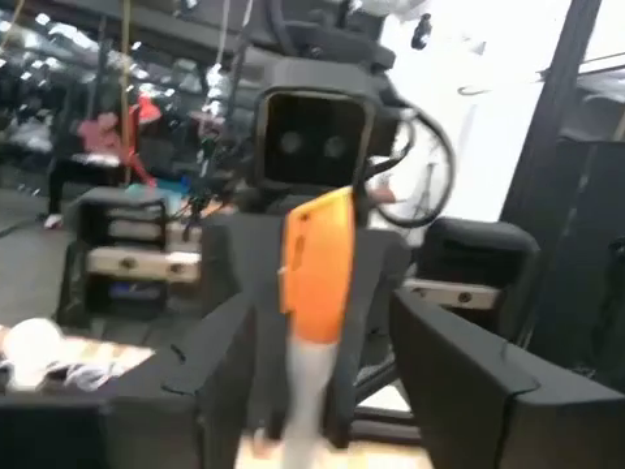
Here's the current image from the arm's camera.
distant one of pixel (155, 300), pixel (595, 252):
pixel (595, 252)
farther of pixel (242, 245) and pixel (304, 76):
pixel (304, 76)
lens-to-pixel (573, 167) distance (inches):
99.7
